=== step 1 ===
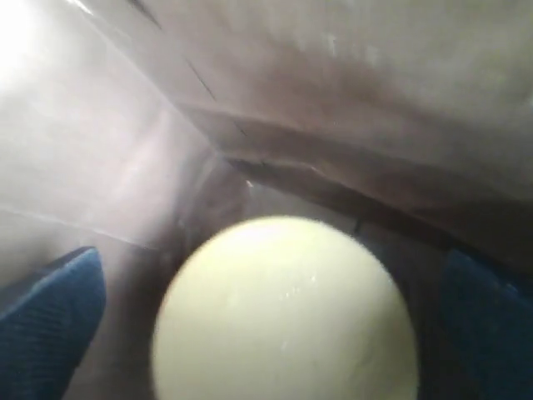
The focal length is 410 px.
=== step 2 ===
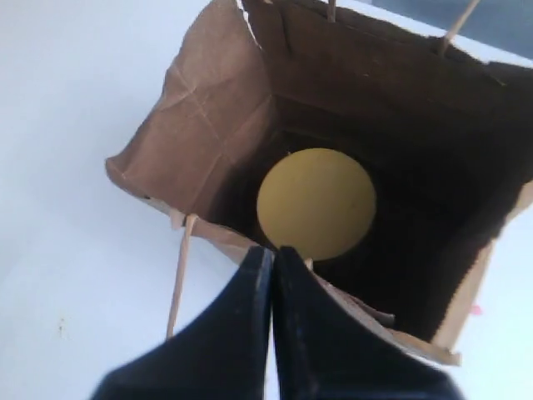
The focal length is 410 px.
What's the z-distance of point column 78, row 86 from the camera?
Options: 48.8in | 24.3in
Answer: 24.3in
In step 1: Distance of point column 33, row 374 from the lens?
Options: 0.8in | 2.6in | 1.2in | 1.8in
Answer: 2.6in
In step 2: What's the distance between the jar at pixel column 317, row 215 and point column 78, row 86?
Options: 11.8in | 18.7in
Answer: 18.7in
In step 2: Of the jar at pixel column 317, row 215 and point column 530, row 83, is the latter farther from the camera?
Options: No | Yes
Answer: No
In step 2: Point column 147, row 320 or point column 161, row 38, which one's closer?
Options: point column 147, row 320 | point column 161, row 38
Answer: point column 147, row 320
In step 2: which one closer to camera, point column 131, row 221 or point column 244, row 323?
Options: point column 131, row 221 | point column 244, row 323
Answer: point column 244, row 323
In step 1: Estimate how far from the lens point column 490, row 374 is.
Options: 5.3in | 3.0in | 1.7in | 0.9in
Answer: 3.0in
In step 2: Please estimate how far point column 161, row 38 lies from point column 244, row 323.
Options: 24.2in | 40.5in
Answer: 24.2in
